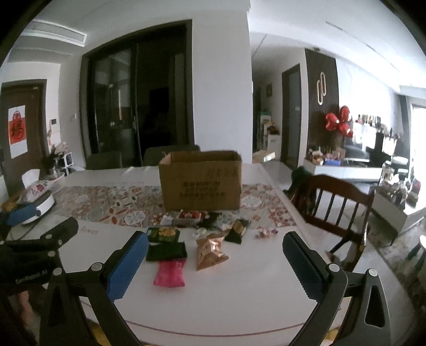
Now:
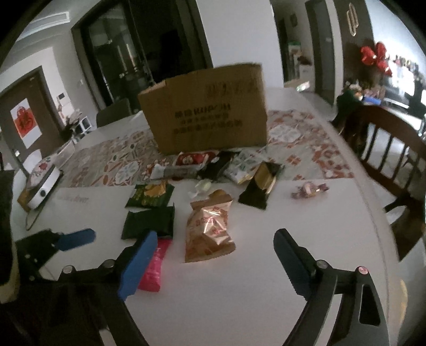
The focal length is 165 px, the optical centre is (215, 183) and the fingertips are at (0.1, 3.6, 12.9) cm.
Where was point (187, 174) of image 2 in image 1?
[189, 224]
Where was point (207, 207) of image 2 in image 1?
[210, 239]
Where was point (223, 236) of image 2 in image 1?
[221, 253]
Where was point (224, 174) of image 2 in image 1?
[214, 226]
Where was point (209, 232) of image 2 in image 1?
[214, 251]
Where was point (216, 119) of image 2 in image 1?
[209, 191]
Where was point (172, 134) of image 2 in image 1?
[178, 196]
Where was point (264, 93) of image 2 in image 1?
[241, 176]
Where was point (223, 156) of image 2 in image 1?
[212, 215]
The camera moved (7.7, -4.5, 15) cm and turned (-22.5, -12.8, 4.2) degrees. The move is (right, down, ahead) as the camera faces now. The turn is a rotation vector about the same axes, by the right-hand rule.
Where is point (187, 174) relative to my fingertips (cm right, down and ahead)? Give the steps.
Same point in image 1: (189, 224)
Lens distortion: small
Corrected for the turn = (189, 224) rotated by (22.5, 12.8, -4.2) degrees = (227, 158)
Disparity in x = 227 − 187 = 40 px
Pixels from centre = 227 − 215 = 12 px
Depth = (focal length × move right − pixels from centre × move ahead) / disparity = (165 × 7.7 − 12 × 15) / 40 = (1270.5 − 180) / 40 = 1090.5 / 40 = 27.3 cm
Right of the camera = (x − centre x) × depth / focal length = (187 − 215) × 27.3 / 165 = -4.6 cm
Down from the camera = (y − centre y) × depth / focal length = (174 − 183) × 27.3 / 165 = -1.5 cm
From the fingertips = (right, down, depth) − fingertips = (-4.6, -1.5, 27.3) − (0.1, 3.6, 12.9) = (-4.7, -5.1, 14.4) cm
Between the fingers? no
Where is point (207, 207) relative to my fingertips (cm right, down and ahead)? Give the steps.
Same point in image 1: (210, 239)
Lens distortion: small
Corrected for the turn = (210, 239) rotated by (22.5, 12.8, -4.2) degrees = (249, 171)
Disparity in x = 249 − 207 = 42 px
Pixels from centre = 249 − 215 = 34 px
Depth = (focal length × move right − pixels from centre × move ahead) / disparity = (165 × 7.7 − 34 × 15) / 42 = (1270.5 − 510) / 42 = 760.5 / 42 = 18.1 cm
Right of the camera = (x − centre x) × depth / focal length = (207 − 215) × 18.1 / 165 = -0.9 cm
Down from the camera = (y − centre y) × depth / focal length = (207 − 183) × 18.1 / 165 = 2.6 cm
From the fingertips = (right, down, depth) − fingertips = (-0.9, 2.6, 18.1) − (0.1, 3.6, 12.9) = (-1.0, -1.0, 5.2) cm
Between the fingers? no
